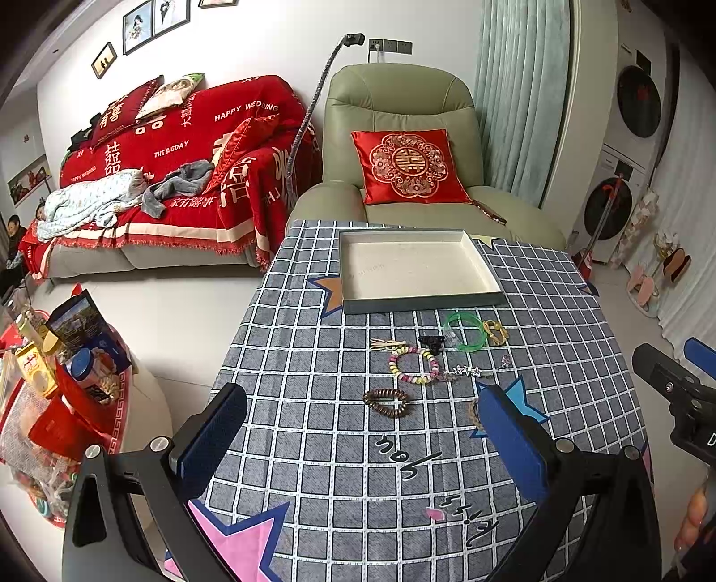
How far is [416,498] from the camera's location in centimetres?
26.3

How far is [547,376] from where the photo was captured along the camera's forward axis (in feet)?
1.22

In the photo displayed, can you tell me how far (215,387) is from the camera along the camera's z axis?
356 mm

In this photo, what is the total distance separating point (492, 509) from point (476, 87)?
212.6cm

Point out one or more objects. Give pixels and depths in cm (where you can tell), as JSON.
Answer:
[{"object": "checked tablecloth", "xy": [313, 447], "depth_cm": 30.8}, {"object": "gold cord bracelet", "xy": [495, 332]}]

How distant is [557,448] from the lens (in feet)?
0.20

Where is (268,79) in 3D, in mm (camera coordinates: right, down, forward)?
(-538, -1319, 1135)

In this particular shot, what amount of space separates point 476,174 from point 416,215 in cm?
56.1

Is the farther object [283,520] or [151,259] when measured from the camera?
[151,259]

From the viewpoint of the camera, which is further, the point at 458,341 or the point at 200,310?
the point at 200,310

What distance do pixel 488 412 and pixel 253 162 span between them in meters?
1.03

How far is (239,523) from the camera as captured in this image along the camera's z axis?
0.750 feet

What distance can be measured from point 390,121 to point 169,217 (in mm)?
1090

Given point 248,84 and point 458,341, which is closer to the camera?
point 458,341

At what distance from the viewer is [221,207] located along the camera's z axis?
0.90 metres

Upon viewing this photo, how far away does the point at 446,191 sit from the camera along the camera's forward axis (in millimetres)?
966

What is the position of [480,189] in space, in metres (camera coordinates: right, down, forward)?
(0.545, -0.531, 1.096)

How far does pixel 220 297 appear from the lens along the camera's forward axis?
124.1cm
